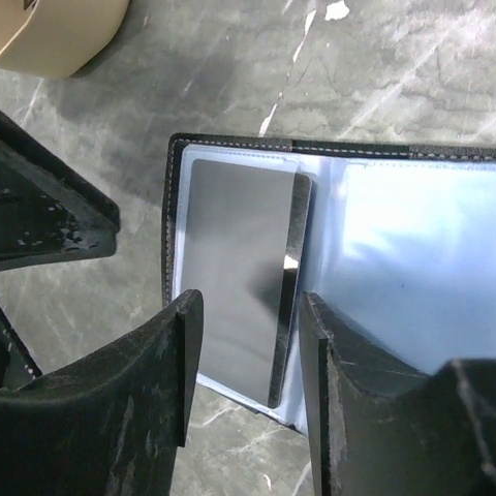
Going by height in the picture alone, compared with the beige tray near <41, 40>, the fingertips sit lower.
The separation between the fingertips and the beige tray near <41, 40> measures 6.2 in.
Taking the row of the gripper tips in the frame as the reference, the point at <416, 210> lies above it.
